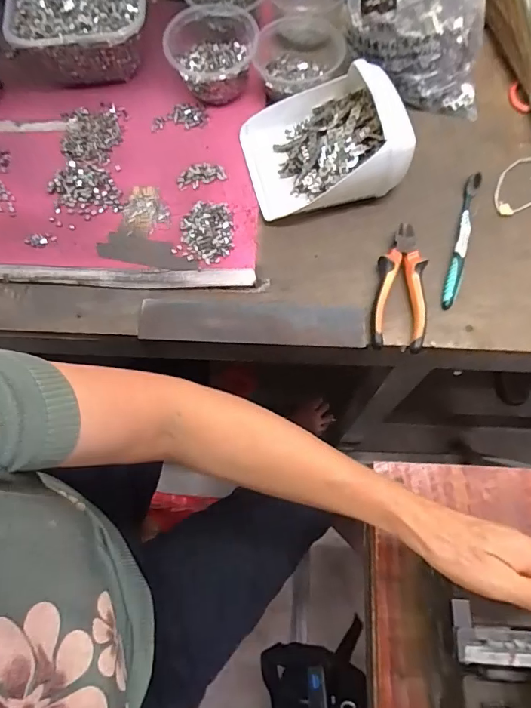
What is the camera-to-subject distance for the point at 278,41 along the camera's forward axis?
631 mm

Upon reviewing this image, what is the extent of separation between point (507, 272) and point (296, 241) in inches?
9.67

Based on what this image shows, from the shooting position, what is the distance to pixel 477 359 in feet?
1.661

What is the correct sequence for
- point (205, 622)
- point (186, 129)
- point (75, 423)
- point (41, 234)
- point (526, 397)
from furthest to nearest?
point (526, 397)
point (186, 129)
point (41, 234)
point (205, 622)
point (75, 423)

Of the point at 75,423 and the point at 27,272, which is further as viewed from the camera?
the point at 27,272

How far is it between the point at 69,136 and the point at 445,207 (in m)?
0.479

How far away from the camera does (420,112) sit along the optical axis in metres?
0.599

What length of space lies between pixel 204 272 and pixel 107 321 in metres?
0.124

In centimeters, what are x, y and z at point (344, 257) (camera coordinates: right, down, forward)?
(9.2, -11.2, 53.1)

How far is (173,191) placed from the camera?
55.1 centimetres

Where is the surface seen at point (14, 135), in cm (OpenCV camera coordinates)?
(-32.8, -28.3, 59.1)

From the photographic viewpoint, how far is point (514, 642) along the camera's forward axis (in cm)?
30.0

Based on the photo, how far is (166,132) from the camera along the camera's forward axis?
0.588 meters

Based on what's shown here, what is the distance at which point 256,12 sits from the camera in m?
0.599

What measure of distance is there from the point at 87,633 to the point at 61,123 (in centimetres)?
59.8

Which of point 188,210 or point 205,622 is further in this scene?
point 188,210

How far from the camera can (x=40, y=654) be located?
26.2 centimetres

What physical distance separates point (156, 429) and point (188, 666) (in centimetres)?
30.4

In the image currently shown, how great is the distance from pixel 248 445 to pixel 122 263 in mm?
285

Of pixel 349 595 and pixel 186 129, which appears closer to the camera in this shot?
pixel 186 129

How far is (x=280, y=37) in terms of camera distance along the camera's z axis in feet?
2.043

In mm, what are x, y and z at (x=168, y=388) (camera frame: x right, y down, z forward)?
(-79, 29, 357)

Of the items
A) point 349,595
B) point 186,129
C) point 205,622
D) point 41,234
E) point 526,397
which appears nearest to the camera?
point 205,622
